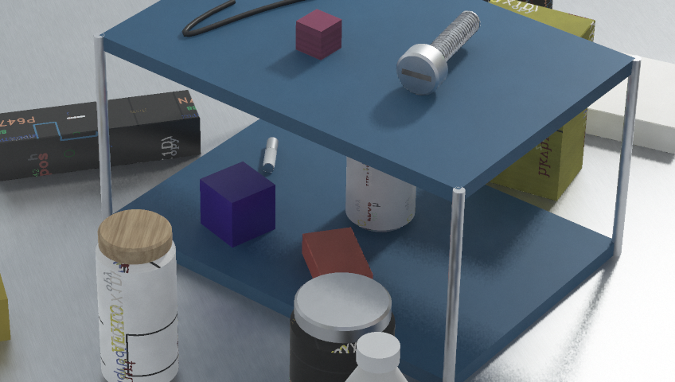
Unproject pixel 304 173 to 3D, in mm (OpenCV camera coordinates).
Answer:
(-30, -16, 2092)

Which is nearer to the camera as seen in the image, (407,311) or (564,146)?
(407,311)

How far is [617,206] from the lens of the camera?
1989 millimetres

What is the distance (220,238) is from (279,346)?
14.4 centimetres

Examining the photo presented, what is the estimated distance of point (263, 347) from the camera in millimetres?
1902

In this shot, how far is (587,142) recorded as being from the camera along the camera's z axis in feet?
7.110

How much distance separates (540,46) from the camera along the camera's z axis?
1.924 metres

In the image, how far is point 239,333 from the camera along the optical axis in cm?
191.7

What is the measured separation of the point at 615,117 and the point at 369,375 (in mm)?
631

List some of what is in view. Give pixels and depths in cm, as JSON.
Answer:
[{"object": "block", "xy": [318, 34], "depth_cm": 188.8}, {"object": "jar", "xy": [335, 325], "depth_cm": 170.2}]

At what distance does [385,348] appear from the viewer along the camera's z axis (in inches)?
63.03

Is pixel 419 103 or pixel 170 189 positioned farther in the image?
pixel 170 189

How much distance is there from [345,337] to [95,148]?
1.580 ft

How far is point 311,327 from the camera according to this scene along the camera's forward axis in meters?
1.708

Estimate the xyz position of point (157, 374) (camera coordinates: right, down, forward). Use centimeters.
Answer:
(-14.2, 14.4, 183.9)

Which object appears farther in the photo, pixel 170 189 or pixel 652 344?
pixel 170 189

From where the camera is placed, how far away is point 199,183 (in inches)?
81.72

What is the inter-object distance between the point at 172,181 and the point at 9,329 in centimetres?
24.7
